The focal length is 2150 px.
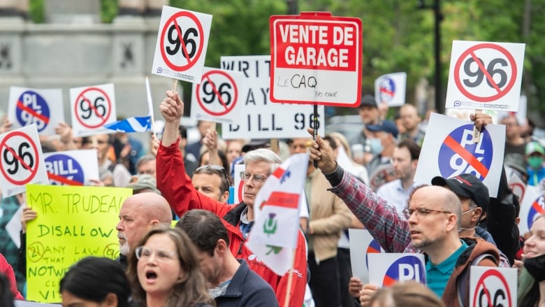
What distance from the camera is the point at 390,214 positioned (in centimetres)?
1381

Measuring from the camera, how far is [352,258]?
14.4m

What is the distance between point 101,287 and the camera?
9562 millimetres

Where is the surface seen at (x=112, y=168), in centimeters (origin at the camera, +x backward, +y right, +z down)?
(-2484, -185, 17)

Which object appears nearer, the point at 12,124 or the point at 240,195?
the point at 240,195

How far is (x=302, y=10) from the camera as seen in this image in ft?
208

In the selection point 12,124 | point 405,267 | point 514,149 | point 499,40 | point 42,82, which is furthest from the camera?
point 499,40

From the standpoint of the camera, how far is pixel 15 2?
47.5m

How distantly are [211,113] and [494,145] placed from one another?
6.11 meters

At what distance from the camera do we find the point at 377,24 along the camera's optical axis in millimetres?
65937

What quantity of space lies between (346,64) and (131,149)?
59.5 ft

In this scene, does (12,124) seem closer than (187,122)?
Yes

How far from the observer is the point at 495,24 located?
57.6m

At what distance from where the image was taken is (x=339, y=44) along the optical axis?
14344 mm

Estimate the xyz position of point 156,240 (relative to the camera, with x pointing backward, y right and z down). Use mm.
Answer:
(-10227, -553, 415)

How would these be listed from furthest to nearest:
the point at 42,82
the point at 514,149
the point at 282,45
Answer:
the point at 42,82, the point at 514,149, the point at 282,45

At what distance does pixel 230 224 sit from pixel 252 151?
0.64 meters

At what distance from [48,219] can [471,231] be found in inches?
162

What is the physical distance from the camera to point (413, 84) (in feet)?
233

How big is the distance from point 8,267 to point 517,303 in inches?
137

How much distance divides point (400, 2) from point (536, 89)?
8.28m

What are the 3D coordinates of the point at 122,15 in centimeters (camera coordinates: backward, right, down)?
(-4759, -331, -306)

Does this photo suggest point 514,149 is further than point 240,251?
Yes
